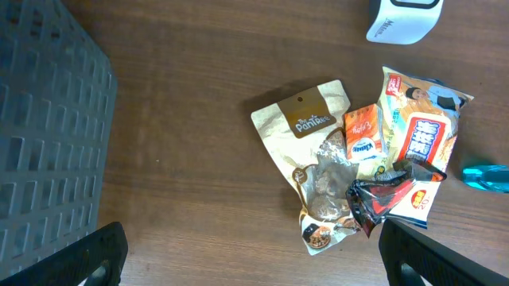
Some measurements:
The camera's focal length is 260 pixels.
<question>Estimate how far the beige pouch located at [299, 123] sits to the left or right of the gripper tips.</question>
<answer>6.3 cm to the right</answer>
<question>If we only count the gripper's forward direction, how far is the small orange packet from the fingertips?</question>
<answer>~24.2 cm</answer>
<question>To center the gripper on the small orange packet, go left or right?</question>
<answer>right</answer>
